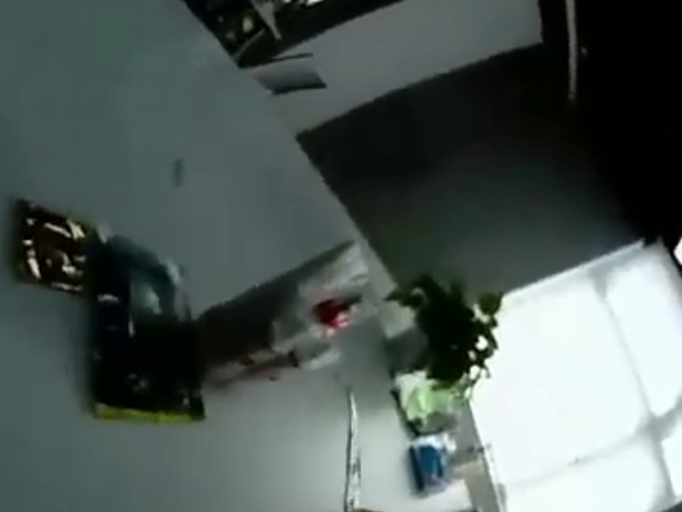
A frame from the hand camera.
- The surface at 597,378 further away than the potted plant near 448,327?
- yes
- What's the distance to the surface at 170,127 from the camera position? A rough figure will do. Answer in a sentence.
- Seen from the camera, the surface at 170,127 lies at a depth of 48 centimeters.
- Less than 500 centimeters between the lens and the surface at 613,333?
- yes
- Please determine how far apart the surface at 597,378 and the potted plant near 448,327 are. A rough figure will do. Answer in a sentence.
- The direct distance between the surface at 597,378 and the potted plant near 448,327 works out to 181 centimeters.
